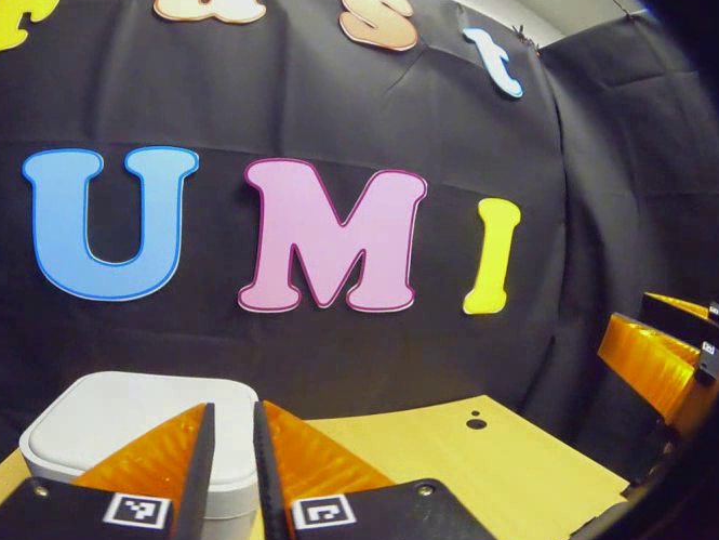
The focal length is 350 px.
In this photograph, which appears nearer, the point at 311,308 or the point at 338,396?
the point at 311,308

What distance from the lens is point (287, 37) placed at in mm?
530

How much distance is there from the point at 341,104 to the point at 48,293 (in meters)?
0.708

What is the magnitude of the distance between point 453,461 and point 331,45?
98.8 centimetres

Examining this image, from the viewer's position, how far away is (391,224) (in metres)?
0.672

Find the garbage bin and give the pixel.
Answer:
(102,424)

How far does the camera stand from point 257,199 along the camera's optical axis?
573mm

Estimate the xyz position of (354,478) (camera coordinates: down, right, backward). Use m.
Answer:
(0.068, 0.005, -0.085)

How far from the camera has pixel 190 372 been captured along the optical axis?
1.967 ft

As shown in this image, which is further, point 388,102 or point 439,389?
point 439,389

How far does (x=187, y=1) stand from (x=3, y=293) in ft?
2.630

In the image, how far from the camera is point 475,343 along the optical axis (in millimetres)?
838

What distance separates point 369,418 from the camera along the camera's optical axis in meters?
0.786

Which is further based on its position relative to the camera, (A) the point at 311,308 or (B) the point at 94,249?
(A) the point at 311,308

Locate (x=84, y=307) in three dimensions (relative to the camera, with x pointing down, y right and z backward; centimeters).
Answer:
(8.8, -49.7, -48.6)

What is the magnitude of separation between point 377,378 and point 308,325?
0.775ft

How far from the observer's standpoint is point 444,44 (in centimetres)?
65.9

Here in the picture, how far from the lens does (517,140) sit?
0.772m
